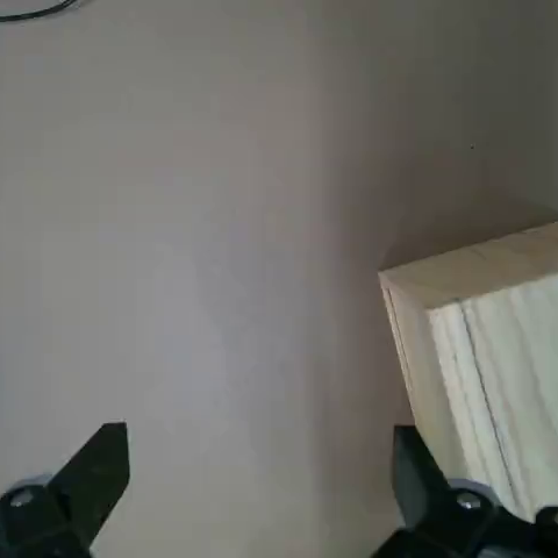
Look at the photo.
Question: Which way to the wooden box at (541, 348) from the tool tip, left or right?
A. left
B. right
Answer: B

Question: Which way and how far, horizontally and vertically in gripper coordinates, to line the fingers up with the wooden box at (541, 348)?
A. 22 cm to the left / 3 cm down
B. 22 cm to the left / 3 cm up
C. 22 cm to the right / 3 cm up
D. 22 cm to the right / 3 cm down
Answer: D

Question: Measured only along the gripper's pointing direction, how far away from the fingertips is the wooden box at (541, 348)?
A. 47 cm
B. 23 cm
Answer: B

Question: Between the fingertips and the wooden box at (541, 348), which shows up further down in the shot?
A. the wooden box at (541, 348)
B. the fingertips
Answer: B

